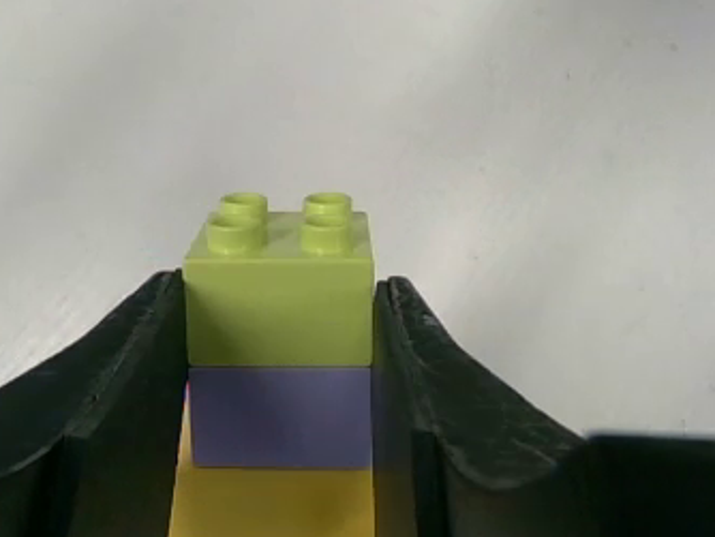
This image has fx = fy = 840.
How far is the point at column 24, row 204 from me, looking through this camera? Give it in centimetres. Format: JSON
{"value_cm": 29.8}
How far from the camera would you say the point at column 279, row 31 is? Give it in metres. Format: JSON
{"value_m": 0.316}
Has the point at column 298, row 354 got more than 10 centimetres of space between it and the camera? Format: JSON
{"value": true}
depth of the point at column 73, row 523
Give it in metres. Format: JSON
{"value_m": 0.077}
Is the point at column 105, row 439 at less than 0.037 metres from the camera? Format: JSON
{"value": false}
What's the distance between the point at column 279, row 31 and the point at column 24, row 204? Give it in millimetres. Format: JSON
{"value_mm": 116}
